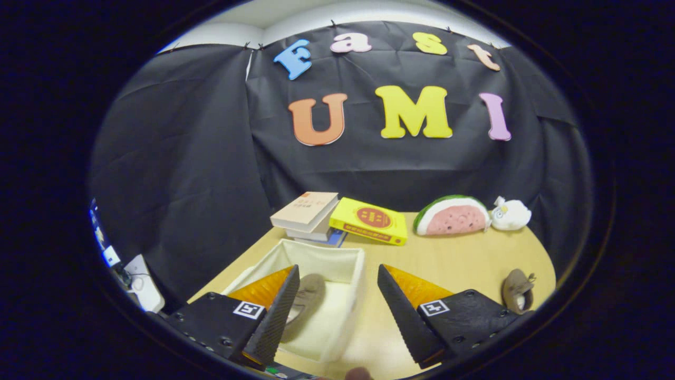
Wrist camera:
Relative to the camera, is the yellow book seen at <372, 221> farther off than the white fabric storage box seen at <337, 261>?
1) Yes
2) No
1)
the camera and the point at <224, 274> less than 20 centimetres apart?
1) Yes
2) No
2)
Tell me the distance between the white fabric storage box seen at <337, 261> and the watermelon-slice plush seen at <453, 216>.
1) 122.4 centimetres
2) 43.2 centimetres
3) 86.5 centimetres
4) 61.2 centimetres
2)
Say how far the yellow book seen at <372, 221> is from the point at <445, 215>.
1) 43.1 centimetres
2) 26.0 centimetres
2)
